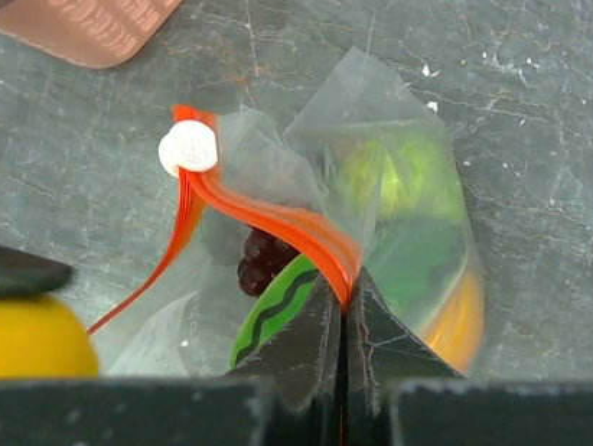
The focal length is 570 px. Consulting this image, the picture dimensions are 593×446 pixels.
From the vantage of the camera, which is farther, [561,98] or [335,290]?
[561,98]

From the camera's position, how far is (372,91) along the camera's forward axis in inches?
14.99

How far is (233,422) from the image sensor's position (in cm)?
3.4

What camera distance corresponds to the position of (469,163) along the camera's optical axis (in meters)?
0.38

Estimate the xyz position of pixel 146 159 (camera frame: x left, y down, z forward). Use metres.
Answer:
(0.101, -0.044, 0.395)

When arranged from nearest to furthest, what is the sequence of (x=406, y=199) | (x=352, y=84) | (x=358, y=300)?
(x=358, y=300), (x=406, y=199), (x=352, y=84)

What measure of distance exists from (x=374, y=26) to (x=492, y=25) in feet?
0.27

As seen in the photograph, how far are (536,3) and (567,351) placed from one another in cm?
24.1

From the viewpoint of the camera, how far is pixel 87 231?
397mm

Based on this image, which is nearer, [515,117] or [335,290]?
[335,290]

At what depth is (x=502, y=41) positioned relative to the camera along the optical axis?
375mm

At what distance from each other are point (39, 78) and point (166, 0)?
11.0 cm

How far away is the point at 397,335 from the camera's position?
0.10 m

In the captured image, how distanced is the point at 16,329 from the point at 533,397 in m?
0.12

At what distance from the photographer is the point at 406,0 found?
0.38 metres

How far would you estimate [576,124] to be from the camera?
369mm

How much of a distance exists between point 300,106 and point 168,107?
0.299 feet

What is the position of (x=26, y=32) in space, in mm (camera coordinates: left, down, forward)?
(136, -97, 296)

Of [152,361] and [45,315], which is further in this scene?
[152,361]

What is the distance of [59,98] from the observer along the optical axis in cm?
40.1

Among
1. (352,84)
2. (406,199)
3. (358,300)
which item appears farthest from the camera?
(352,84)

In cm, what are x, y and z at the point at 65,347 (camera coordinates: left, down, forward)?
(5.2, 2.8, 13.4)

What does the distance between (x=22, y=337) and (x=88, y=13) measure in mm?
230
